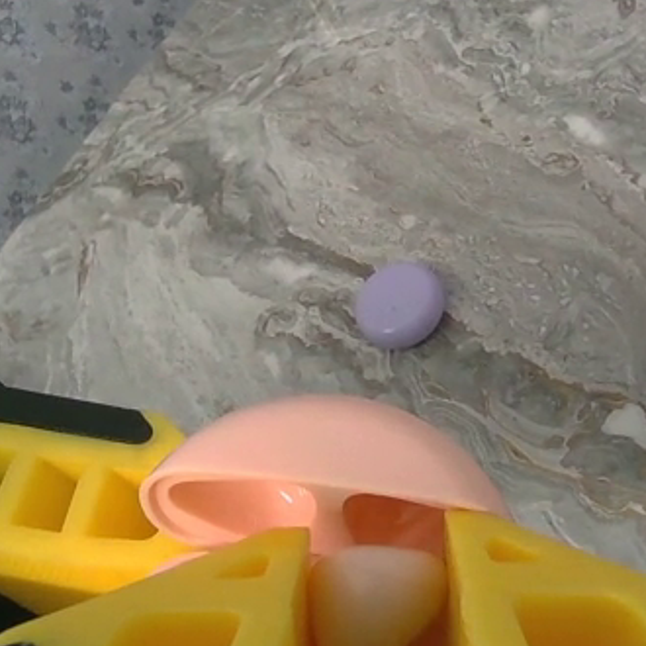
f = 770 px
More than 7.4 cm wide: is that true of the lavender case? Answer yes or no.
No.
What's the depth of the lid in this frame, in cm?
9.3 cm.
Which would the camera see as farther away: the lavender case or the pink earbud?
The lavender case.
